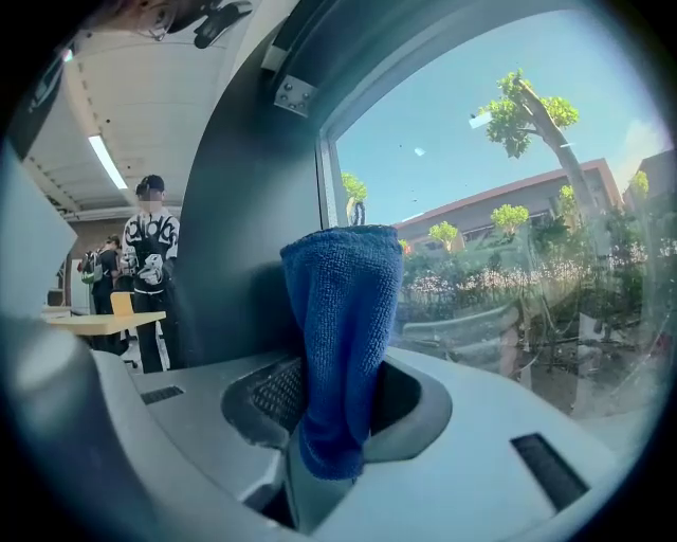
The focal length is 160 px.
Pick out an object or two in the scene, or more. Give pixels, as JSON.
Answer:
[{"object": "window glass", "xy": [497, 202]}]

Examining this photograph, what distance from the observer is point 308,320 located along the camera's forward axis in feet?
0.237

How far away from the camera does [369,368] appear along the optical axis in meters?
0.066

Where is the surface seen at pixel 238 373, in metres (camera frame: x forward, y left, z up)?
(0.052, 0.040, -0.042)

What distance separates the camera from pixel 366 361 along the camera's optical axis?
0.216ft

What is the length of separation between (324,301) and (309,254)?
23 millimetres

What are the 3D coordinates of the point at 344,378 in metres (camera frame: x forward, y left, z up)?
(0.070, -0.003, -0.054)

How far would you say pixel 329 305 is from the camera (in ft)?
0.231

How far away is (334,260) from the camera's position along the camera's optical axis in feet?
0.235

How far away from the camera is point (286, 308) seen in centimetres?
12.3

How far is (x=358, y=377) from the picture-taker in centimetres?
6.8

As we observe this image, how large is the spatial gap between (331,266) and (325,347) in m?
0.038

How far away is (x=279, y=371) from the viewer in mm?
60

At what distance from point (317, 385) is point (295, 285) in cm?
5.4

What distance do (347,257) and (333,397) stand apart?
0.240 feet
